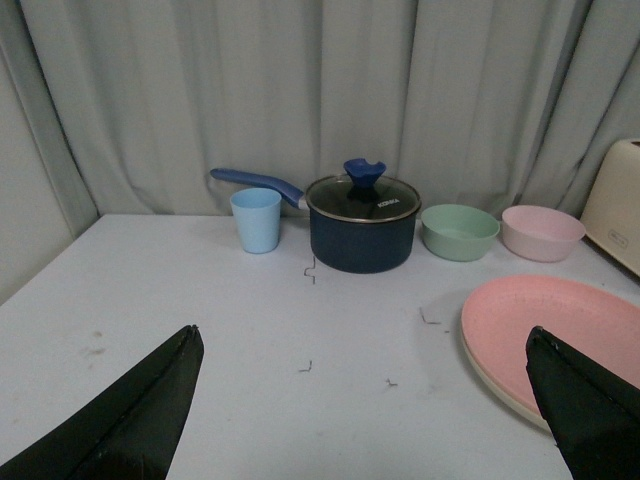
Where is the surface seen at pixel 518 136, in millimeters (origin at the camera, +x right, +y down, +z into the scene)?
(307, -168, 612)

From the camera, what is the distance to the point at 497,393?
1.217ft

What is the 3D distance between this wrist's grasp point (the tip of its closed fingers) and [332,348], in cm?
36.2

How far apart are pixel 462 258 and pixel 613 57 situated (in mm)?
336

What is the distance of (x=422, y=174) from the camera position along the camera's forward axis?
2.132 feet

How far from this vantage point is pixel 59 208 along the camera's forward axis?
2.054 feet

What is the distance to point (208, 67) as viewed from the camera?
22.38 inches

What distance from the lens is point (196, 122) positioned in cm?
60.5

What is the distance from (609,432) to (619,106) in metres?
0.671

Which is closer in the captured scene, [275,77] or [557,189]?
[275,77]

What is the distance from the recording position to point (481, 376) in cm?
38.7

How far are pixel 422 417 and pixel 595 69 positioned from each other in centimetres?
52.4

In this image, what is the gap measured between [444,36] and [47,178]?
608 millimetres

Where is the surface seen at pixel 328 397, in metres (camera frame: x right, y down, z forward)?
(0.008, 0.151, 0.396)

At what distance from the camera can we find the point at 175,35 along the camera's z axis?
0.533 meters

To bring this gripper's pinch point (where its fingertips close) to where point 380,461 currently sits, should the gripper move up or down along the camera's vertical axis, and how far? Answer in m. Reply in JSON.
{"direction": "down", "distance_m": 0.164}

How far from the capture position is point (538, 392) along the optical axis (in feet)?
0.309

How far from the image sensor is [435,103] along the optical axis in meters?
0.582

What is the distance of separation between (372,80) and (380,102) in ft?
0.111

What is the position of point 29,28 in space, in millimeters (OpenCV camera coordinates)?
(-392, -293, 535)

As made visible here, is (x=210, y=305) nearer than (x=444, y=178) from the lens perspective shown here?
Yes

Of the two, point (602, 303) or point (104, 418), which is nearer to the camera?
point (104, 418)

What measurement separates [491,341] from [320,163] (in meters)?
0.364

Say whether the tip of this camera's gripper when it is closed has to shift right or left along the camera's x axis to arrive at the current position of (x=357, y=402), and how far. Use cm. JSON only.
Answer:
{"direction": "right", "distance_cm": 2.8}

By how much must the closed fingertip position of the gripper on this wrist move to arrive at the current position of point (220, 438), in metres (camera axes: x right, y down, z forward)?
(-0.098, 0.152, 0.255)

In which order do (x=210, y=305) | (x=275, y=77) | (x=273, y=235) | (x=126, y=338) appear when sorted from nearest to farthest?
(x=126, y=338) → (x=210, y=305) → (x=275, y=77) → (x=273, y=235)

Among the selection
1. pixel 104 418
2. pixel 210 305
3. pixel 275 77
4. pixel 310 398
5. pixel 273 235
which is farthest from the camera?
pixel 273 235
